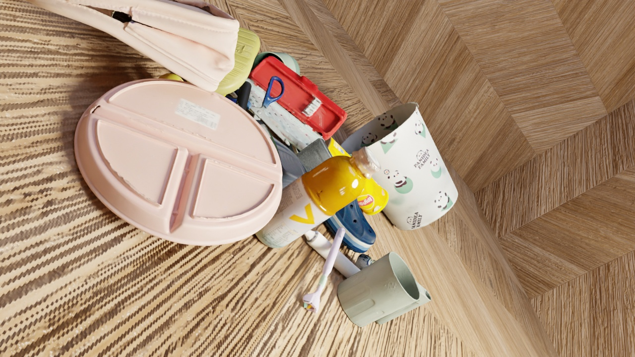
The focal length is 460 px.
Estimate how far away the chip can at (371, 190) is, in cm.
98.7
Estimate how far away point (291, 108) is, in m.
0.826
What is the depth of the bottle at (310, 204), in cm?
60.8
